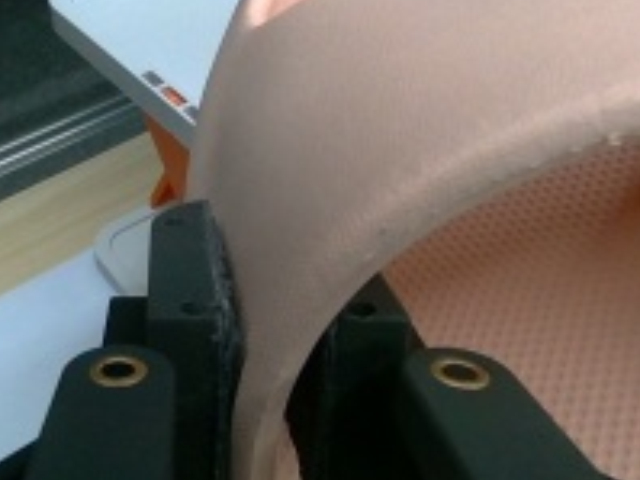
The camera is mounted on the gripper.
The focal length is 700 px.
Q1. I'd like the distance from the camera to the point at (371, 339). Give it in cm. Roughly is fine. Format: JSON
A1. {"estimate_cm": 8}

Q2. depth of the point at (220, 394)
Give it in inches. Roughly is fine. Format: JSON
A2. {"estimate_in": 3}

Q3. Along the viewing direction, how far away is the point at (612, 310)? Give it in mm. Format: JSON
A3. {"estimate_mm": 183}

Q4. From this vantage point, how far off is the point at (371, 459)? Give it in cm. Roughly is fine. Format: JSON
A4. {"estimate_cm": 8}

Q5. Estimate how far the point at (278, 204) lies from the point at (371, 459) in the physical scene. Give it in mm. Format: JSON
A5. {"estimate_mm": 32}

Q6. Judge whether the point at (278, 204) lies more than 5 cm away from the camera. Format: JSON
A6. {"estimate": true}

